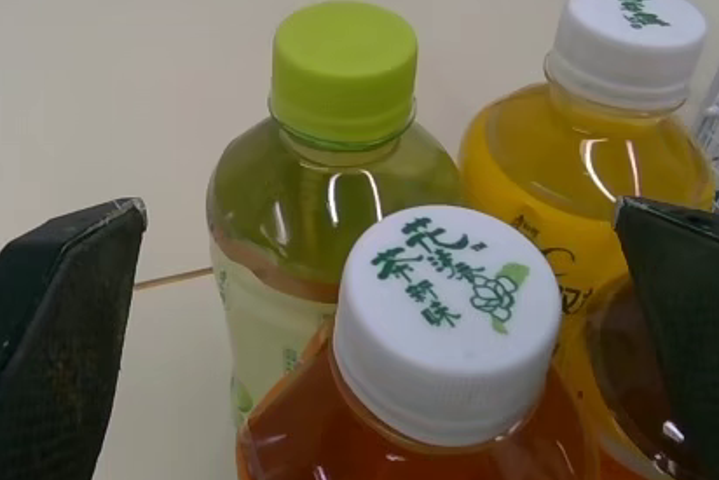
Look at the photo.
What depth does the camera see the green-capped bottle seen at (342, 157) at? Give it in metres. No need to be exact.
0.14
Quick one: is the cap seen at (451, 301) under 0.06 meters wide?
Yes.
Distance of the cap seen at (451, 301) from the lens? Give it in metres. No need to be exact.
0.08
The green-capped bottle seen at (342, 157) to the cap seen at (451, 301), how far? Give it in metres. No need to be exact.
0.06
